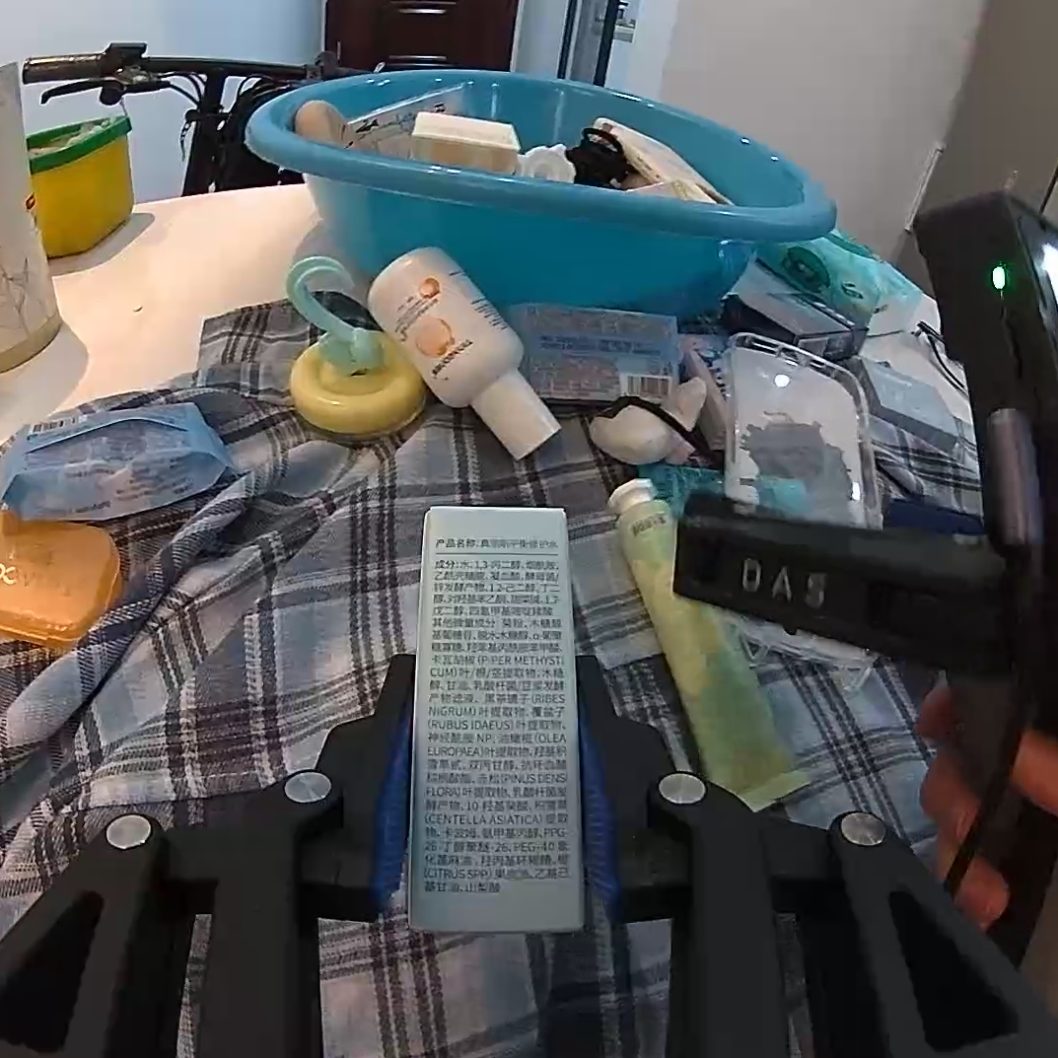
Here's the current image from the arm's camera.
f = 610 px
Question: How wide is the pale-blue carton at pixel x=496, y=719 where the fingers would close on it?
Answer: 28 mm

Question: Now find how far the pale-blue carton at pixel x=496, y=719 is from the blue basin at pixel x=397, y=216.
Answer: 218 mm

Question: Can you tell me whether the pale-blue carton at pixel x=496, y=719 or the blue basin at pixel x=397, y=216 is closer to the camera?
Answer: The pale-blue carton

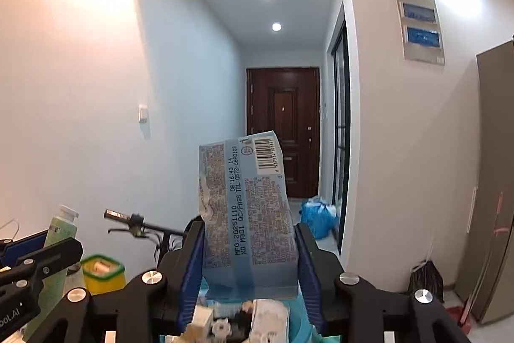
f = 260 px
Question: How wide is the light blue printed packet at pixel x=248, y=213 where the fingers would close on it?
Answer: 38 mm

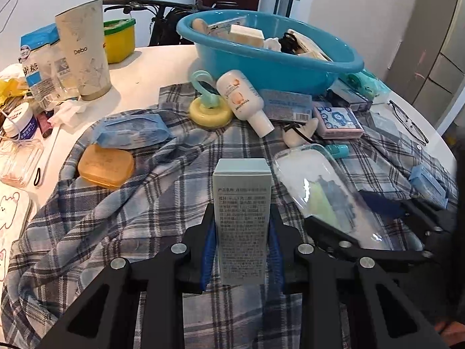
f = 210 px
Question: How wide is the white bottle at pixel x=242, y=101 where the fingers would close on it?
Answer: 36 mm

